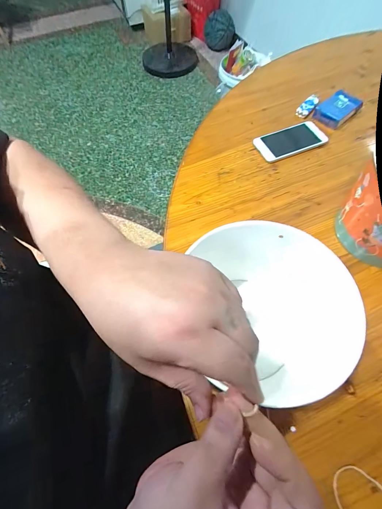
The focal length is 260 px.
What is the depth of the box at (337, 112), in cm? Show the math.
Opposite edges: (320, 122), (352, 96)
Actual size across the view: about 8.5 cm
Size in the image = sqrt((352 - 320)^2 + (122 - 96)^2) = 41 px
Depth = focal length * actual size / size in the image = 260 * 8.5 / 41 = 53.9 cm
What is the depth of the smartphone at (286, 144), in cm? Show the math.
Opposite edges: (259, 152), (322, 131)
Actual size across the view: about 12.9 cm
Size in the image = sqrt((322 - 259)^2 + (152 - 131)^2) = 66 px
Depth = focal length * actual size / size in the image = 260 * 12.9 / 66 = 50.8 cm
